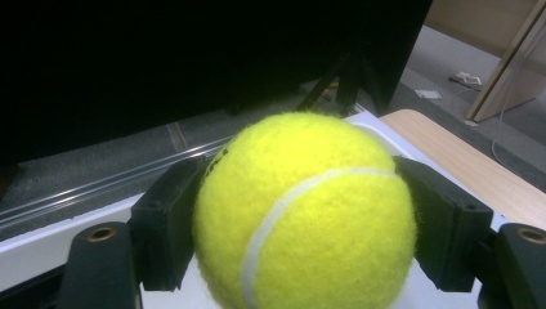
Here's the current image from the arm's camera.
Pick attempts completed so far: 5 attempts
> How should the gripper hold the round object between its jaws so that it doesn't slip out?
Firmly, around its middle
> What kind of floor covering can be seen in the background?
The floor looks covered in grey carpet.
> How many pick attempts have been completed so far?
So far, 5 attempts have been completed.
> Between the spot at (473, 108) and the tennis ball at (303, 213), which is further from where the shot was taken? Answer in a sentence.
The spot at (473, 108) is further away.
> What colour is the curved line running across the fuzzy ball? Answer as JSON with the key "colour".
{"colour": "white"}
